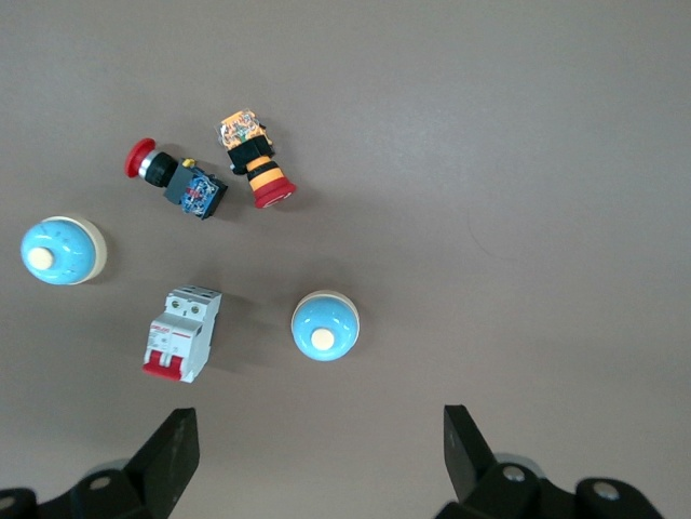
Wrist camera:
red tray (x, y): Not found.
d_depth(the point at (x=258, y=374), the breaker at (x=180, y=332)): 0.077 m.
